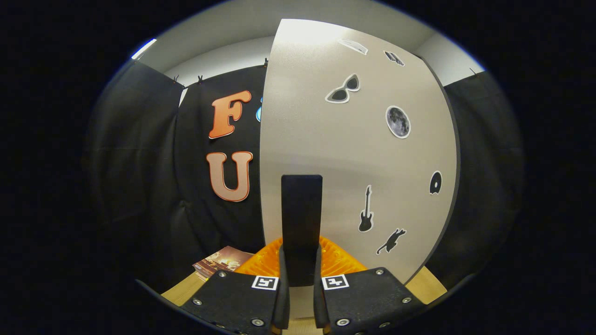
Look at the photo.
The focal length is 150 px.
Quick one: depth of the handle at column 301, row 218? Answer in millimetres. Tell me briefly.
116 millimeters or so.
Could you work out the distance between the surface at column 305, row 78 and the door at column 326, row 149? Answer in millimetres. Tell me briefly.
Straight line: 108 millimeters.
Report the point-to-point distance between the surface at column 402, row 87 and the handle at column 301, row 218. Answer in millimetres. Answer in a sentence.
They're about 248 millimeters apart.
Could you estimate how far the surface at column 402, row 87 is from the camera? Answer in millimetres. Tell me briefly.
Roughly 156 millimeters from the viewpoint.
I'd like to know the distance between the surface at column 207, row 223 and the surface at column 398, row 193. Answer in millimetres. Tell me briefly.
Just about 884 millimeters.
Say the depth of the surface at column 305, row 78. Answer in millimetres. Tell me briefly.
About 157 millimeters from the camera.
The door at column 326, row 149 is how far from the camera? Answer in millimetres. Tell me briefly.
About 163 millimeters.
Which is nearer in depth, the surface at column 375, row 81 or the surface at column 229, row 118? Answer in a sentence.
The closer one is the surface at column 375, row 81.
